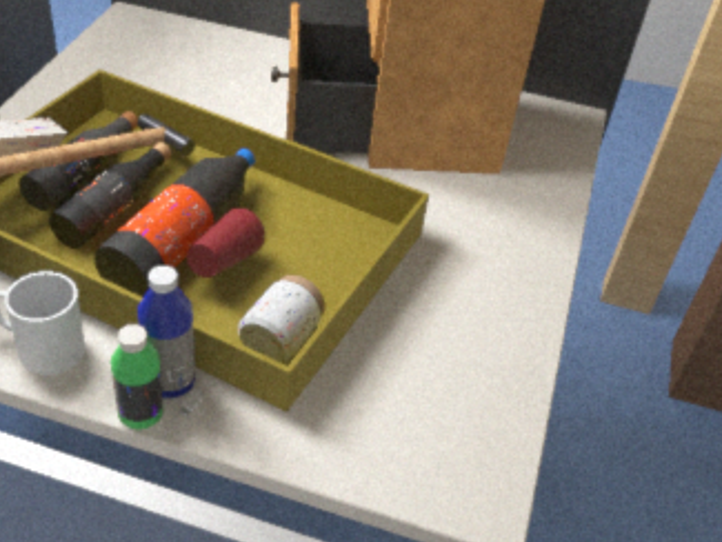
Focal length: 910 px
Quick one: depth of the bottle located at (136,378)? Tell me briefly.
Roughly 1.00 meters from the viewpoint.
Camera distance of the jar located at (283,318)? Tell me briefly.
Around 1.11 meters.
Point (223,125) is how far from the camera? Tell me briefly.
Estimated at 1.43 meters.
How far is it from point (183,14) over to point (205,127)? Tell me briefly.
Around 0.46 meters.
I'm trying to tell which is farther from the camera, point (205,127) or point (183,14). Answer in a sentence.
Point (183,14) is further away.
Checking: how far is point (274,147) from my camera right now? Tell me briefly.
Depth: 1.40 meters.
